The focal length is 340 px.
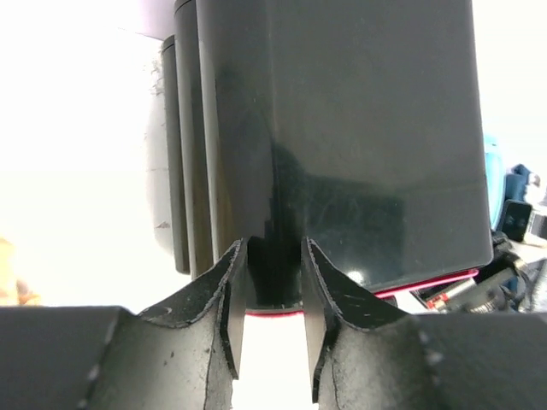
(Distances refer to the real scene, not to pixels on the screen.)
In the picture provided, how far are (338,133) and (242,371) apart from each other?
0.266 m

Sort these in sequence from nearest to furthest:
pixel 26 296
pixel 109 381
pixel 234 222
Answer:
1. pixel 109 381
2. pixel 234 222
3. pixel 26 296

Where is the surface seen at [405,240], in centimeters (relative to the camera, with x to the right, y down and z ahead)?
(6.9, 1.9, 18.2)

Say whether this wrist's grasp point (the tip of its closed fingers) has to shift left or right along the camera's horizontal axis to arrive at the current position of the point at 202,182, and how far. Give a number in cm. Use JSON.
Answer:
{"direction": "left", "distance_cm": 4.3}

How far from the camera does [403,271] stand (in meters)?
0.183

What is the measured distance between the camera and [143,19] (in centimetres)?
29.1

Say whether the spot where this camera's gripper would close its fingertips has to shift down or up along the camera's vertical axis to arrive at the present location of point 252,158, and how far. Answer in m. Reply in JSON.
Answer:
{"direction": "up", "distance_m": 0.039}

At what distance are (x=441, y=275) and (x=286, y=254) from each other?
4.30 inches

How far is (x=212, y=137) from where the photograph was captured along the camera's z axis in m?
0.154

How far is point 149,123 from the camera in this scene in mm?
297

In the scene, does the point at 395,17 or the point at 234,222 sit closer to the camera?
the point at 234,222

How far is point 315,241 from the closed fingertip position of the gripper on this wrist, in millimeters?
19

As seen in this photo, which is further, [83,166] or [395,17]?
[83,166]

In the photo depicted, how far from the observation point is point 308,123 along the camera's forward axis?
0.153 m

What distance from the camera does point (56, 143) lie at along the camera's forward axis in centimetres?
26.5

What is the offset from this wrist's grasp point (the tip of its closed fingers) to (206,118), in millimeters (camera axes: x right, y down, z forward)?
(-32, -60, 8)

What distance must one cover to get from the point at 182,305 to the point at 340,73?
13.2 cm

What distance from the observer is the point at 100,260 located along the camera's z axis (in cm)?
27.6

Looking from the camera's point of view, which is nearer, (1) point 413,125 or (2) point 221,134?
(2) point 221,134

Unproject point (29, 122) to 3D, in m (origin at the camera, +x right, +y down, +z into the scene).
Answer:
(-0.194, -0.065, 0.258)

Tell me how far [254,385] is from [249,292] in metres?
0.235

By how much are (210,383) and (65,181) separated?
0.264m

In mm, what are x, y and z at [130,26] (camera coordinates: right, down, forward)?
(-130, -158, 292)

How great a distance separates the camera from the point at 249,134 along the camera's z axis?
14.6 cm

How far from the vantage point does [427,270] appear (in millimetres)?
193

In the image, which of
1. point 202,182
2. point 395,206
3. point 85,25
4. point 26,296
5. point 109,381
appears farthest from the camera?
point 85,25

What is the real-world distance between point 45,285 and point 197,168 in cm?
16.8
